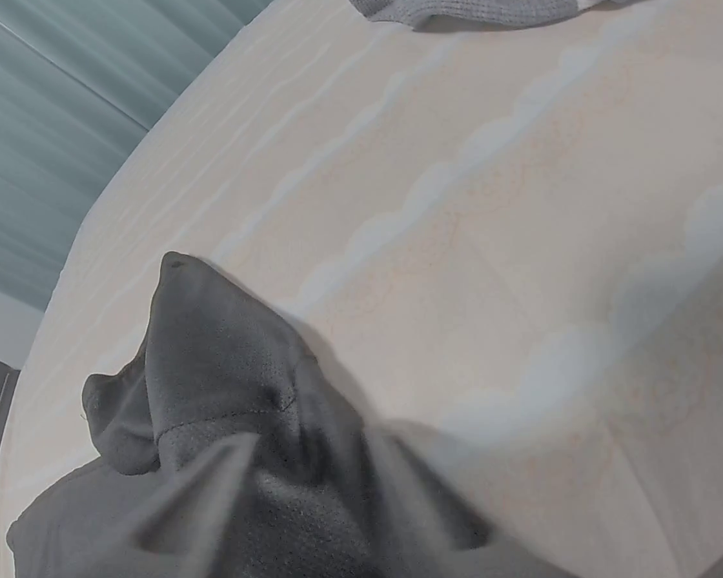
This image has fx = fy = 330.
The spot at pixel (162, 414) appears at a camera distance of 8.5cm.
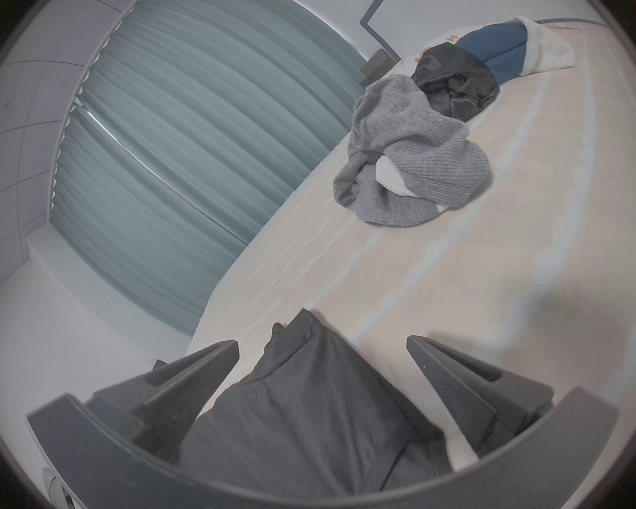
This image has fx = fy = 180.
The spot at pixel (220, 153) appears at a camera distance of 112.6cm.
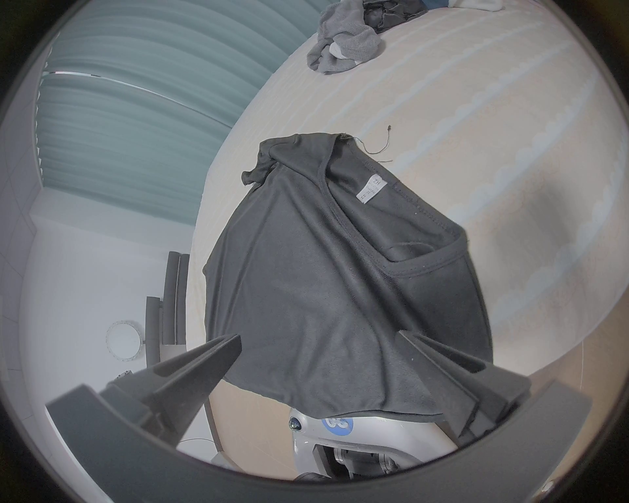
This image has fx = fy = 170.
The spot at pixel (381, 353) appears at a camera distance of 12.3cm.
